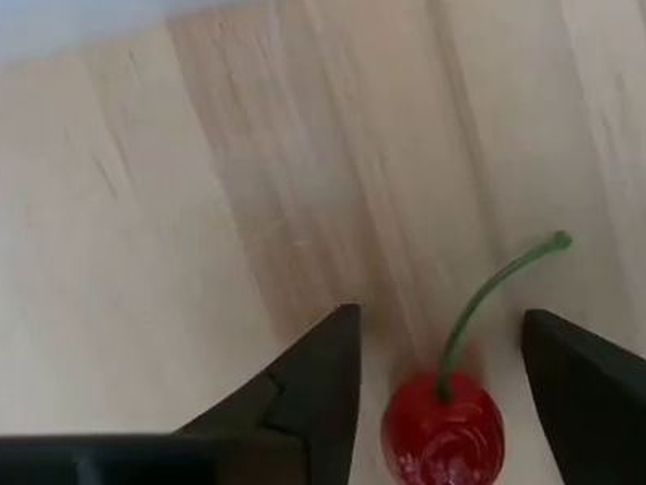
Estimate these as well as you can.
Q: Find the gripper-frame vertical offset from the pointing axis to the cherry at <441, 437>.
A: Down 1.4 cm
